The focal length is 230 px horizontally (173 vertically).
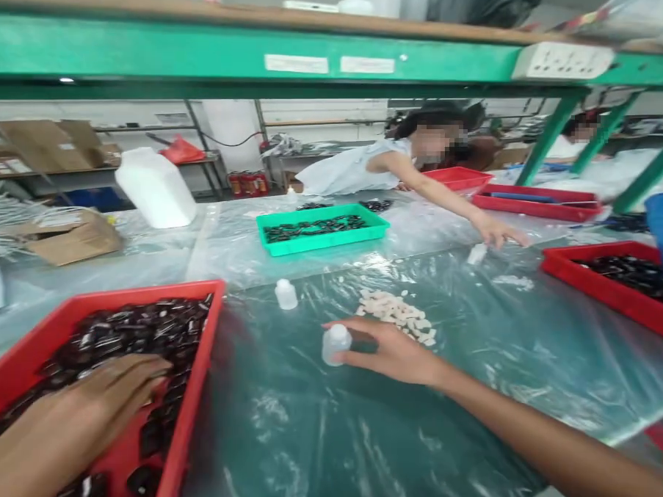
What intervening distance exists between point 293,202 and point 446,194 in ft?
1.955

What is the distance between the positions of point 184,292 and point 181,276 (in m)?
0.140

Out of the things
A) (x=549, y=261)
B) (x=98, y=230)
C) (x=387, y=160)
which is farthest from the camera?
(x=387, y=160)

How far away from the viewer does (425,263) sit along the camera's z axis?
580mm

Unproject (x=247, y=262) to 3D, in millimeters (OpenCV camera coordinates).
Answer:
(-222, 46, 604)

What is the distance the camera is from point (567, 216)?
0.773 metres

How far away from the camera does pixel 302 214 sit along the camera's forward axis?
2.803 feet

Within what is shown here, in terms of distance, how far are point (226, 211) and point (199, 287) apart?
1.930 ft

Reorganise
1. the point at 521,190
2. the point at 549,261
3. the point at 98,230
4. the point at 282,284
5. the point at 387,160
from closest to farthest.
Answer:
the point at 282,284 < the point at 549,261 < the point at 98,230 < the point at 387,160 < the point at 521,190

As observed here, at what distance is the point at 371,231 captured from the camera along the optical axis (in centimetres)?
66.8

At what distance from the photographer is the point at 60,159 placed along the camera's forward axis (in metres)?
1.788

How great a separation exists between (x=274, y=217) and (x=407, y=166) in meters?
0.512

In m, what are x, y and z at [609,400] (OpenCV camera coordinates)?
(0.346, 0.250, 0.291)

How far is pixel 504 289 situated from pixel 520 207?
58.7 cm

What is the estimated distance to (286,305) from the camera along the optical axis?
445 mm

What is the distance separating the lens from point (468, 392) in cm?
24.6

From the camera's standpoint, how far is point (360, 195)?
3.507 ft

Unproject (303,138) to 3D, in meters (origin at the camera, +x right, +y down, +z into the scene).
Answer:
(-0.325, -1.658, 2.557)

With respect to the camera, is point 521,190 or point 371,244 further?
point 521,190

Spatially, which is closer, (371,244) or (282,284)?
(282,284)

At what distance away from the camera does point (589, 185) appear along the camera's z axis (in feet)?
2.914

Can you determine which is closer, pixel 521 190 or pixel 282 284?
pixel 282 284

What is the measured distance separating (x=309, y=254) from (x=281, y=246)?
0.080m
